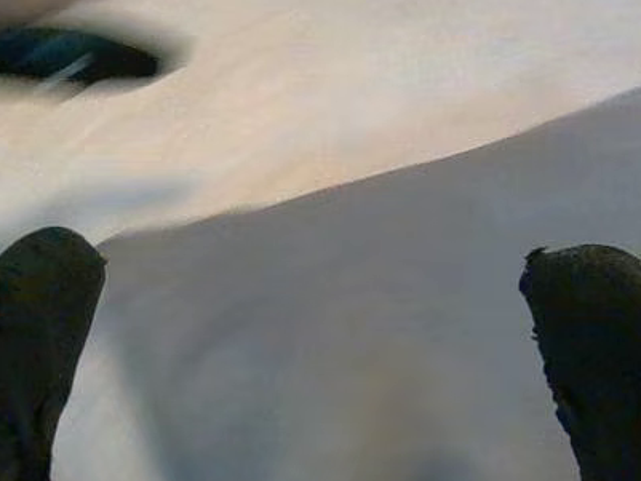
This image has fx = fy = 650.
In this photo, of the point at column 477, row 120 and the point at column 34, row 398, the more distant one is the point at column 477, row 120.
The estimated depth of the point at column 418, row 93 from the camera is 49.3 cm.
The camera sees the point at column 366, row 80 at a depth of 49.5 cm.
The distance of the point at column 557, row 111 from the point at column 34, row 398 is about 48.4 cm.
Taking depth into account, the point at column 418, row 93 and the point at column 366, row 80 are 4.0 cm apart.
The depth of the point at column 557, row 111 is 49.6 cm.
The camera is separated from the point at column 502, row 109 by 49.2 cm.
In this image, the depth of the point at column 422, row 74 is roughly 50.9 cm.
